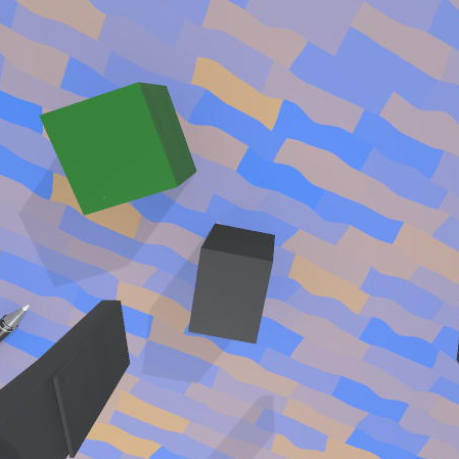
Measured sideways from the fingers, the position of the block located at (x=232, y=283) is 1.9 cm left.
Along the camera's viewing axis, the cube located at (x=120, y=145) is 13.3 cm out.
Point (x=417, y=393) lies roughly 10.7 cm from the fingertips.
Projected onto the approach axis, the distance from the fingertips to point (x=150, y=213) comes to 6.1 cm.
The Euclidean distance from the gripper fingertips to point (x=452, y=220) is 9.0 cm.
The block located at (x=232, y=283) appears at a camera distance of 14.8 cm.
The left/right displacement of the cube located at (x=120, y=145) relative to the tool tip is 5.2 cm left.
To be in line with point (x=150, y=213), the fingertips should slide 5.5 cm left.
